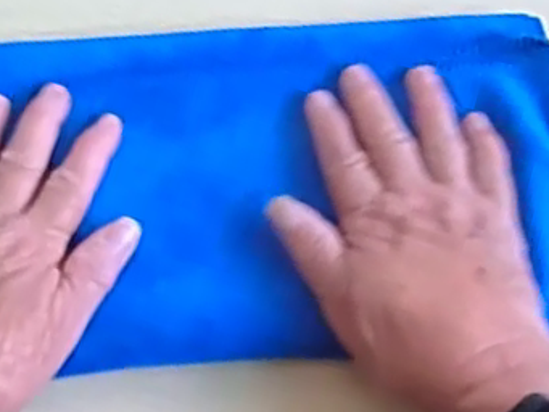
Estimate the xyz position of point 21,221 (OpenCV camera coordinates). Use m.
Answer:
(-0.108, 0.007, 0.396)

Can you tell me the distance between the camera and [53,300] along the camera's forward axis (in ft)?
1.230

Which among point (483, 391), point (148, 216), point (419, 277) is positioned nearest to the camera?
point (483, 391)

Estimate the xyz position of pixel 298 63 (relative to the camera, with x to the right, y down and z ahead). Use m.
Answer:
(0.012, -0.069, 0.453)

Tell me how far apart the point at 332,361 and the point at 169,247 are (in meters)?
0.088

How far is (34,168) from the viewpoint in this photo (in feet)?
1.347

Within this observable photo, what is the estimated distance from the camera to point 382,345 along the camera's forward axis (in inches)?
13.91

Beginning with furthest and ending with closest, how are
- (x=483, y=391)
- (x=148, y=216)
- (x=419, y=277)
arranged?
1. (x=148, y=216)
2. (x=419, y=277)
3. (x=483, y=391)

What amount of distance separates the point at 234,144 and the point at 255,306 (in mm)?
82

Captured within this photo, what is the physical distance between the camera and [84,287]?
0.388m

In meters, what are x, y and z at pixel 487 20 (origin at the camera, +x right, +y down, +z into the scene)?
(0.106, -0.093, 0.464)

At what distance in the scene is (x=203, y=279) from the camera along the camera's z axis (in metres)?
0.407

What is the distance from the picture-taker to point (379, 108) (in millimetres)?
426

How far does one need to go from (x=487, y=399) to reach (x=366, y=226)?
96 mm

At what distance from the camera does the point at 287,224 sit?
1.285ft

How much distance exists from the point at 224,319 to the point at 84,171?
0.093 metres

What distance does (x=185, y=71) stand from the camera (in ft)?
1.491

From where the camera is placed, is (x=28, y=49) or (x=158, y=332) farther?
(x=28, y=49)

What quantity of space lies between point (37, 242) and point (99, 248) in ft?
0.084

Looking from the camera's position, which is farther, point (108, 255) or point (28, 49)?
point (28, 49)

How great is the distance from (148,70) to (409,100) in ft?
0.417

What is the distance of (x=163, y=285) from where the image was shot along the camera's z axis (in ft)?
1.325
